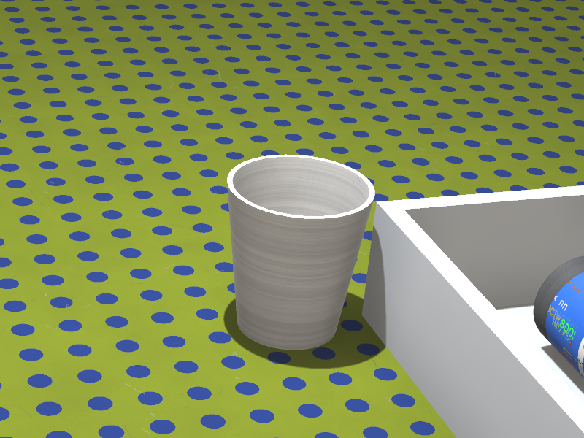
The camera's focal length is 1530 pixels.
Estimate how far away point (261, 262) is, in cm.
84.2
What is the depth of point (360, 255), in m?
0.98
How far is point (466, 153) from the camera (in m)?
1.15
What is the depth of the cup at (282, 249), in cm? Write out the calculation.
Actual span ≈ 11.2 cm
Endpoints: (256, 341), (309, 156)
Apparent span = √((309 - 256)² + (341 - 156)²) = 192 px
Distance = focal length · actual span / apparent span = 1530 · 11.2 / 192 = 89.2 cm
